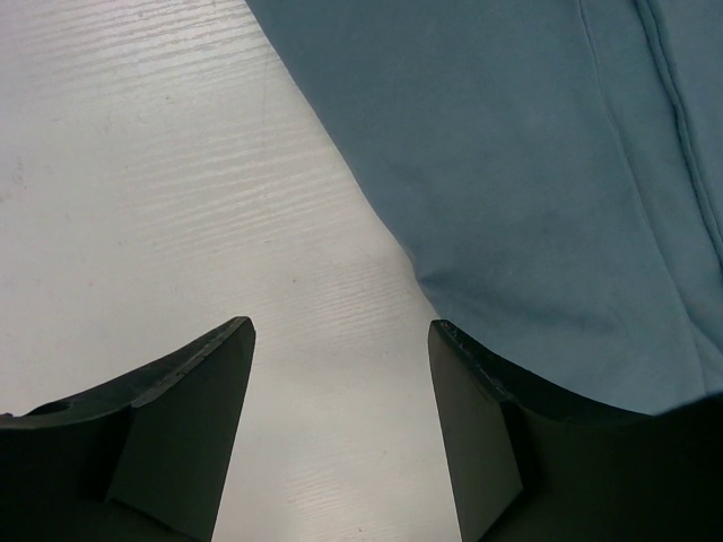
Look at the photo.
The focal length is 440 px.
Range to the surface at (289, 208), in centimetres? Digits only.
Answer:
23.3
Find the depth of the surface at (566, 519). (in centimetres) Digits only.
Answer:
6.0
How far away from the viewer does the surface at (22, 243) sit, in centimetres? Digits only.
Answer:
23.4
